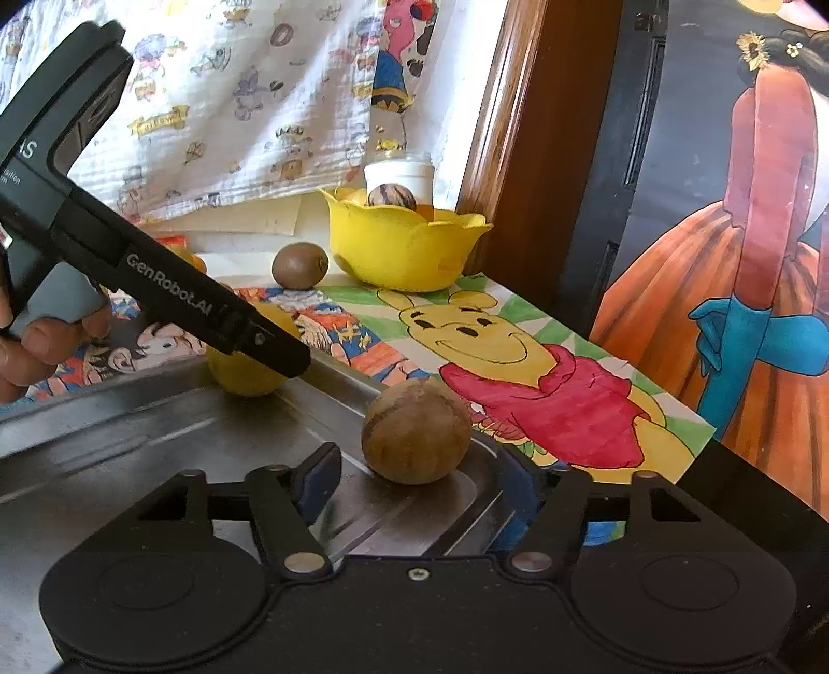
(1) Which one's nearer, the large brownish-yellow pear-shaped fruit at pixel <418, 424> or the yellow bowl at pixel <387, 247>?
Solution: The large brownish-yellow pear-shaped fruit.
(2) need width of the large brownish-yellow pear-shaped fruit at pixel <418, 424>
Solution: 1.9 inches.
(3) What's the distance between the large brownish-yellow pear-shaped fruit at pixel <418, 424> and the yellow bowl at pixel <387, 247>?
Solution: 10.8 inches.
